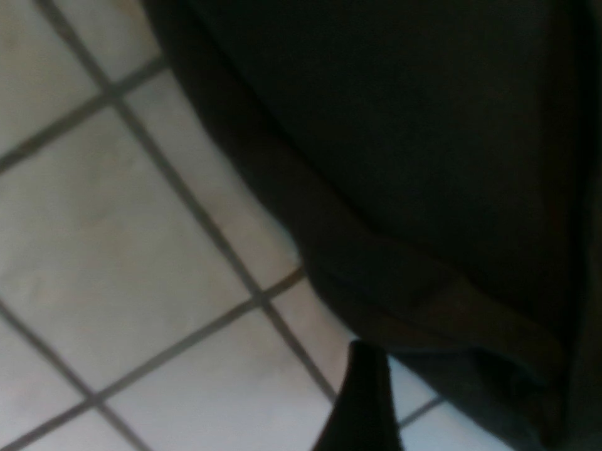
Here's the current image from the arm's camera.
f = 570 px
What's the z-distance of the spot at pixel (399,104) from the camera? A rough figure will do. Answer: I'd say 118 mm.
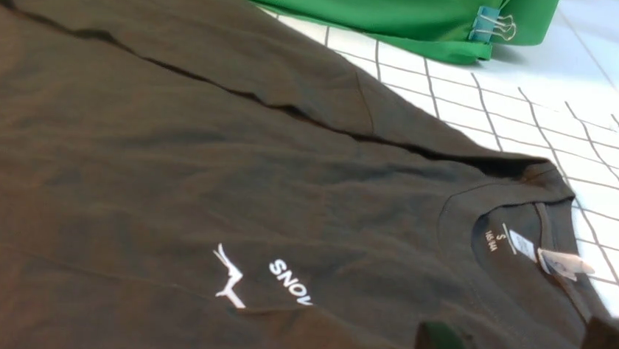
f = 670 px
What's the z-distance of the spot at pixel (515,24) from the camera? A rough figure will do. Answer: I'd say 704 mm.
